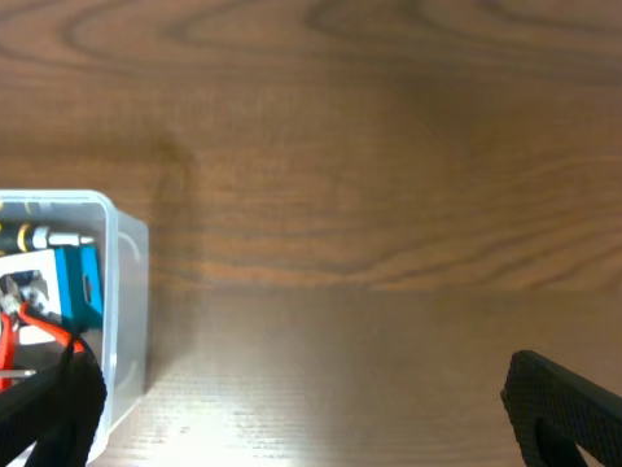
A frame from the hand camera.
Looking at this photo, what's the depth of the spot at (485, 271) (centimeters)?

38.2

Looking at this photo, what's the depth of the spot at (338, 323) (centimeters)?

37.7

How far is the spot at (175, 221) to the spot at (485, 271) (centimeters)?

28.6

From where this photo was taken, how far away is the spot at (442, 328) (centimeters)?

37.7

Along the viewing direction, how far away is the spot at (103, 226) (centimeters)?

38.0

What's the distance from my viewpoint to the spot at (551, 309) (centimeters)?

37.8

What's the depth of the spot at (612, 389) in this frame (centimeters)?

37.2

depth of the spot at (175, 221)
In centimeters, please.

38.6

